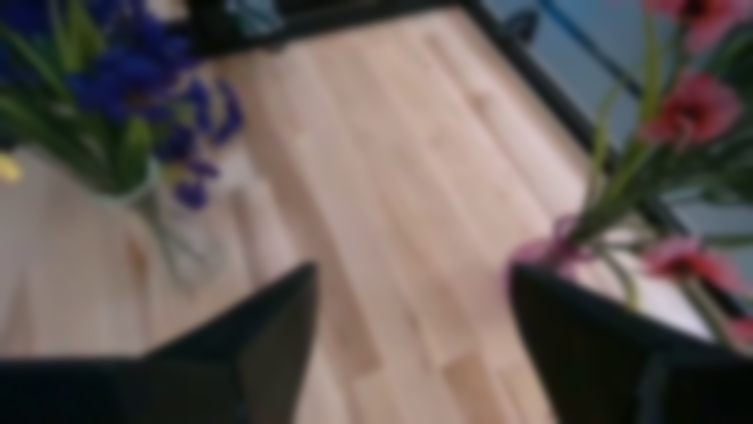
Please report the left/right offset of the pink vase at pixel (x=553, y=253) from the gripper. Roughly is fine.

Right 12 cm.

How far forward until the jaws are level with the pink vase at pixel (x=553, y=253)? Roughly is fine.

17 cm.

